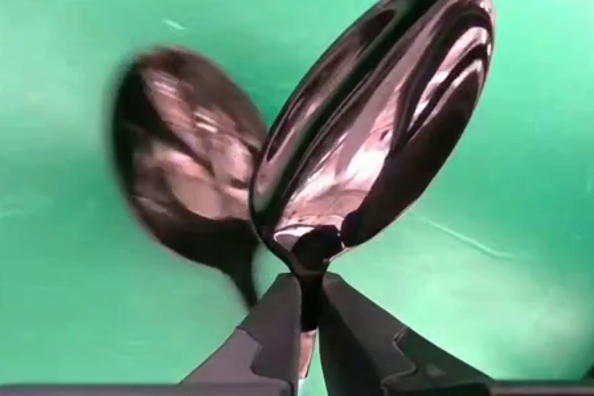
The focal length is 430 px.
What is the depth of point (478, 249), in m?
0.14
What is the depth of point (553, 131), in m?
0.14
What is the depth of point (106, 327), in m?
0.13
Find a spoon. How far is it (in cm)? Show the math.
Pixel: (188, 123)
Edges: (182, 255), (192, 51)
Size in pixels = √((192 − 182)² + (255 − 51)²) = 204 px
Real size ≈ 5.4 cm
Distance from the camera = focal length × real size ÷ size in pixels = 430 × 5.4 ÷ 204 = 11.4 cm
